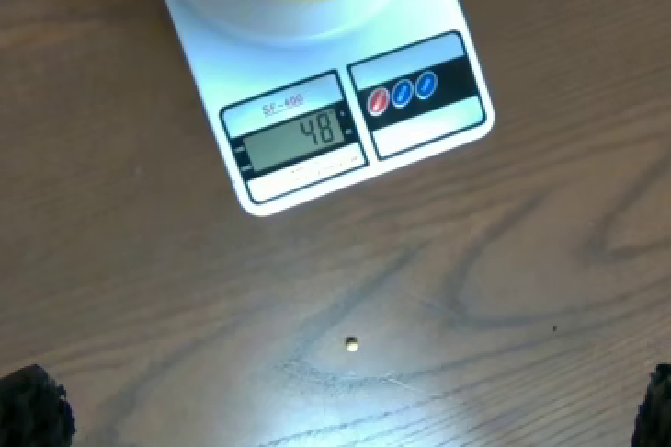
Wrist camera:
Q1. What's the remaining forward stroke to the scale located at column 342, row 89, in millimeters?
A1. 252 mm

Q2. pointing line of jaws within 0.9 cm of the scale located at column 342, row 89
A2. no

